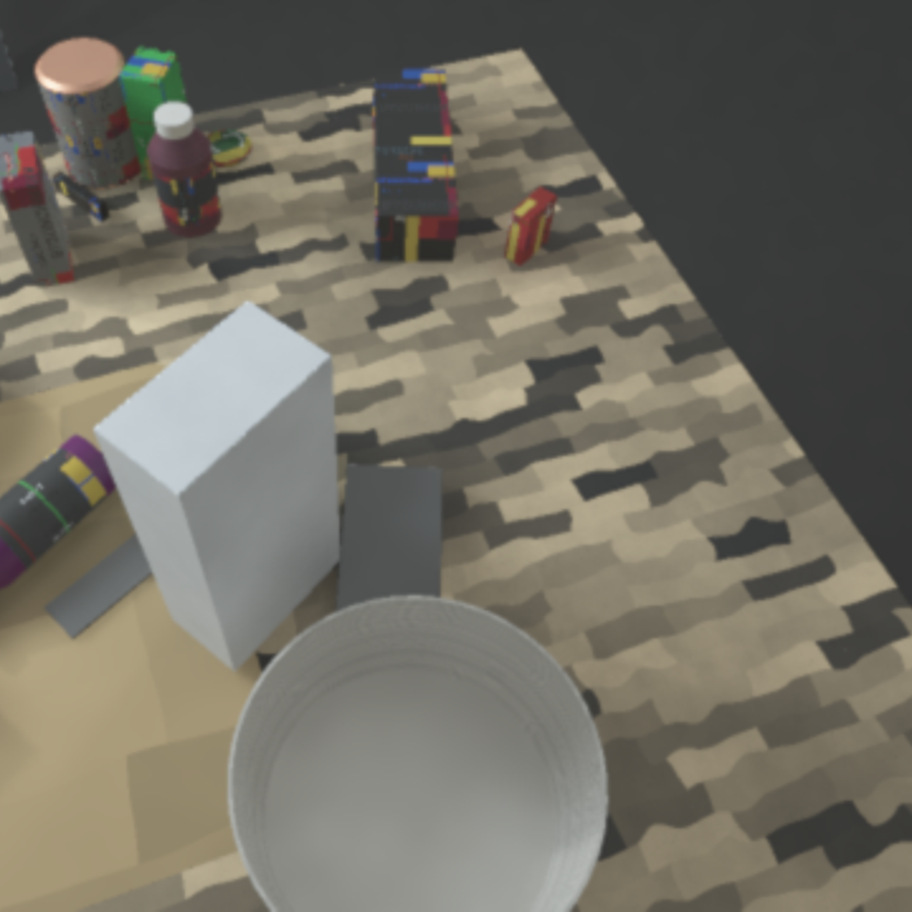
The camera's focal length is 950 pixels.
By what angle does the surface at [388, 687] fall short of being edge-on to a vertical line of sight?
90 degrees.
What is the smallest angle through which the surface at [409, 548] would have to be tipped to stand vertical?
90 degrees.
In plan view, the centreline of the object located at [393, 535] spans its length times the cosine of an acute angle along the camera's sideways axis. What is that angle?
90 degrees.
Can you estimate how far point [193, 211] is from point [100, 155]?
10.6 centimeters.
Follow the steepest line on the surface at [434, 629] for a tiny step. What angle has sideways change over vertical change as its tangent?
5 degrees.
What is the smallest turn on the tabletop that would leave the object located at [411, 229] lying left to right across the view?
86 degrees.
